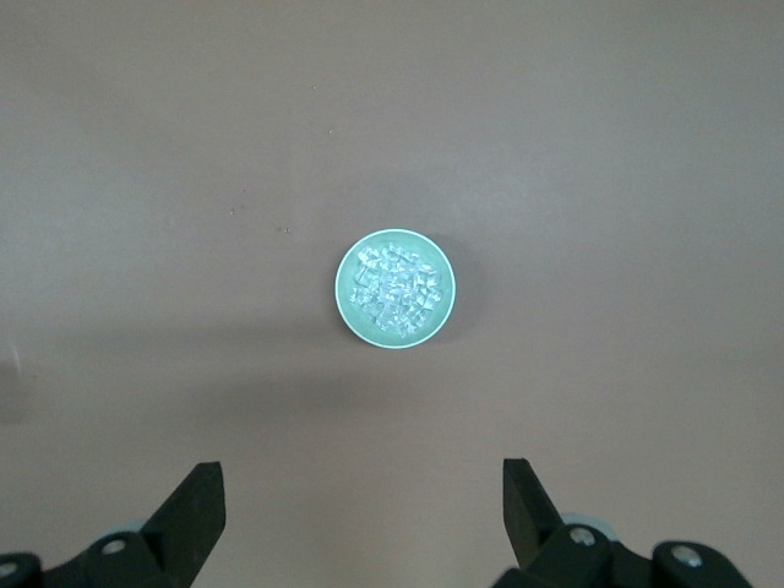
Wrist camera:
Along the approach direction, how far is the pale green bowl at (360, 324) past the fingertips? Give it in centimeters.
Approximately 38.8 cm.
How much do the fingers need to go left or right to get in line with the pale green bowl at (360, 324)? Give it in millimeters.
That's 25 mm left.
